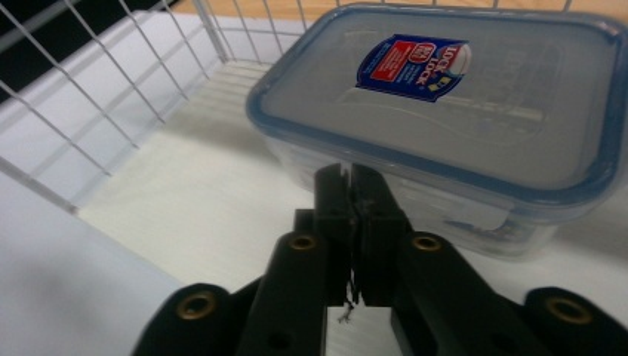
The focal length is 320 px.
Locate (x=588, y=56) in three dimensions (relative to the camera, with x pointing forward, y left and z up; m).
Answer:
(0.103, -0.089, 0.039)

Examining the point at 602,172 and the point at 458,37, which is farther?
the point at 458,37

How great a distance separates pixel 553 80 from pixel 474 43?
3.1cm

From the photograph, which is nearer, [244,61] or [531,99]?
[531,99]

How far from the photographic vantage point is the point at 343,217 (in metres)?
0.07

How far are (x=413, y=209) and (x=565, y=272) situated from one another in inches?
2.54

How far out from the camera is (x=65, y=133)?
27.7 centimetres

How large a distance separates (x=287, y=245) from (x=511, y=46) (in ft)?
0.35

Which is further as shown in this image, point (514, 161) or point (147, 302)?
point (147, 302)

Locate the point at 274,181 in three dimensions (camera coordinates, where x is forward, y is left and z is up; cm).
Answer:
(17.0, 2.0, -0.2)

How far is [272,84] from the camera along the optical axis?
0.14 meters

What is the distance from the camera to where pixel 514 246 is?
0.09 metres

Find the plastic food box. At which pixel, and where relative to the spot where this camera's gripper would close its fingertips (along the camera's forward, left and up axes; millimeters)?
(446, 125), offset (-12, -33, 23)

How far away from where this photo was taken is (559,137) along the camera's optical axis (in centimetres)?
8.9

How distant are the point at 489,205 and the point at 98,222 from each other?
0.20 metres

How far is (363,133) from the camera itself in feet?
0.34

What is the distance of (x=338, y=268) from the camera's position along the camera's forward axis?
74 millimetres

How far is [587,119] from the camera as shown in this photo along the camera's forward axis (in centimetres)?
9.0
